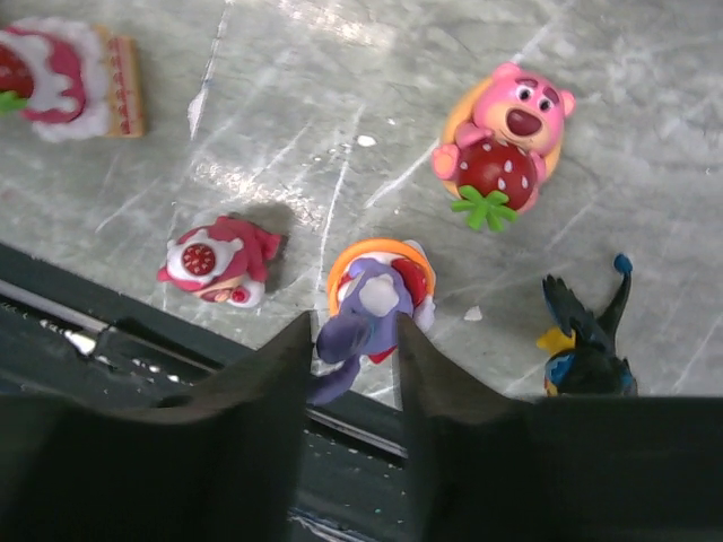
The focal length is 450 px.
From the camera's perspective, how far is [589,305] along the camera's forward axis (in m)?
0.230

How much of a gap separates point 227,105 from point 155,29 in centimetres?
4.9

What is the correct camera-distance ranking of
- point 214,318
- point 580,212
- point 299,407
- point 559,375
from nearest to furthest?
point 299,407 → point 559,375 → point 580,212 → point 214,318

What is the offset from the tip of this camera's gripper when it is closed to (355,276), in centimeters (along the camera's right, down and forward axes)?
(-0.1, -1.5, 2.8)

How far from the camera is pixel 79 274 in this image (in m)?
0.259

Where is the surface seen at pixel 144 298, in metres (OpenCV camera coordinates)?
(-0.132, 0.018, 0.258)

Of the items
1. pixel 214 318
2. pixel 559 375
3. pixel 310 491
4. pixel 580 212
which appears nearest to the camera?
pixel 559 375

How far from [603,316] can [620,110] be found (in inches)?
3.99

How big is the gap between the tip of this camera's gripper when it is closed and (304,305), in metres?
0.104

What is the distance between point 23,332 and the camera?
274 mm

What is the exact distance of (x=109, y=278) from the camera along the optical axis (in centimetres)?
25.7

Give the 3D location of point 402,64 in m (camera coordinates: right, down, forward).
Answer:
(0.015, -0.095, 0.207)

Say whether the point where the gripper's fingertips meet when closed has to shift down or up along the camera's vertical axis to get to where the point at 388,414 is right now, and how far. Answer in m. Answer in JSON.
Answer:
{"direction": "down", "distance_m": 0.069}

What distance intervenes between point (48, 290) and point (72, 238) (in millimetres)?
42

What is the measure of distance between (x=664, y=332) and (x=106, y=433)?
26.2cm

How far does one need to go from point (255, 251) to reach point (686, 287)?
8.52 inches

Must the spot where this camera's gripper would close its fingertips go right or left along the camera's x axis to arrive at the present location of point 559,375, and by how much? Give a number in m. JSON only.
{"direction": "right", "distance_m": 0.088}

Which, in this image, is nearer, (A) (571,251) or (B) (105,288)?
(A) (571,251)

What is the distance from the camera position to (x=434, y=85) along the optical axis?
208mm

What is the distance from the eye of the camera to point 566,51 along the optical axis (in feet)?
0.651

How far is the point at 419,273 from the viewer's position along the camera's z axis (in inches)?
7.11

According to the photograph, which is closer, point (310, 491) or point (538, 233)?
point (538, 233)

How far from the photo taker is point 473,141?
0.178m

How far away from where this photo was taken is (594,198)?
215 mm

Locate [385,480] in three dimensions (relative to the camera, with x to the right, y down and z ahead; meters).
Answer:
(0.010, 0.132, 0.275)

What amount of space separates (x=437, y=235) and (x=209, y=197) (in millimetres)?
122

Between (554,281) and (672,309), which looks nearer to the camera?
(554,281)
